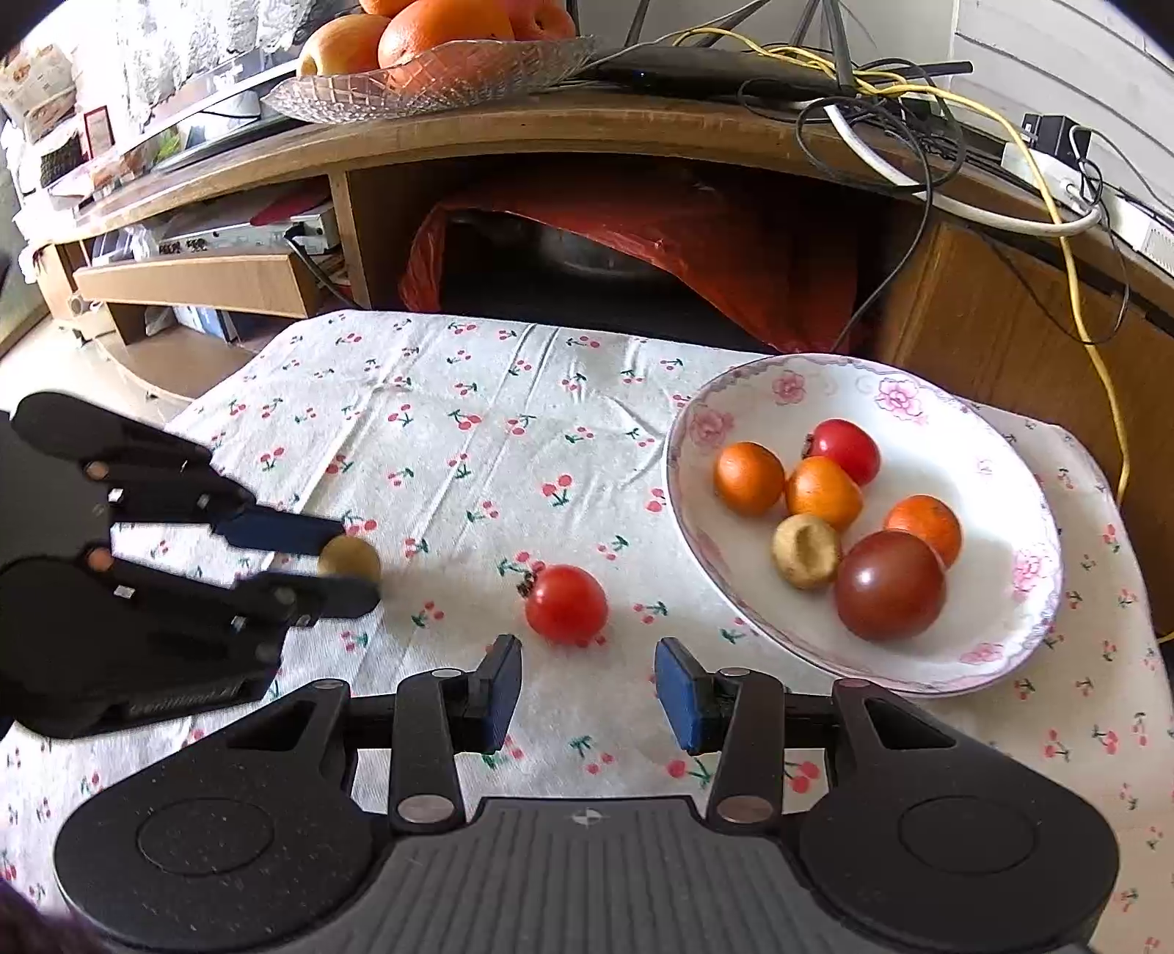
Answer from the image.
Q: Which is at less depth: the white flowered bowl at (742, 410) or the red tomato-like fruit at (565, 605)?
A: the red tomato-like fruit
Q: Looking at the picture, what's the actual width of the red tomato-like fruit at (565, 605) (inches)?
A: 1.1 in
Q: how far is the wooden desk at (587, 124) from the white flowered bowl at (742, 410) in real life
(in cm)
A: 17.3 cm
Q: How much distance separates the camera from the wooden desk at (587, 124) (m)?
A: 0.233 m
